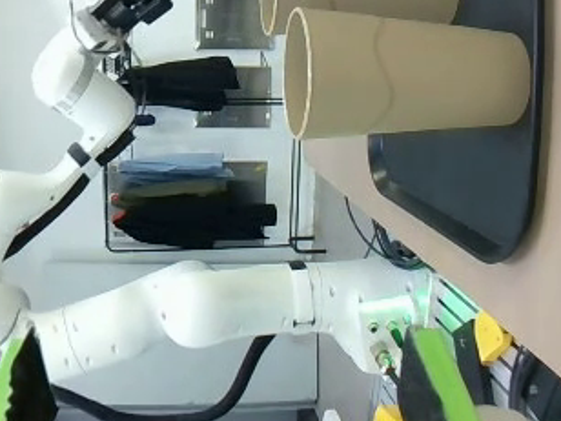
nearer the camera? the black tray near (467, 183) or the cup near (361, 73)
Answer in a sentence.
Of the black tray near (467, 183) and the cup near (361, 73), nearest the camera position is the cup.
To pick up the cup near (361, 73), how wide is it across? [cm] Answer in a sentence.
The physical width of the cup near (361, 73) comes out to 7 centimetres.
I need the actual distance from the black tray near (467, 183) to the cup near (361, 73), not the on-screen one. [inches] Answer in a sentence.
The vector from the black tray near (467, 183) to the cup near (361, 73) has a length of 7 inches.
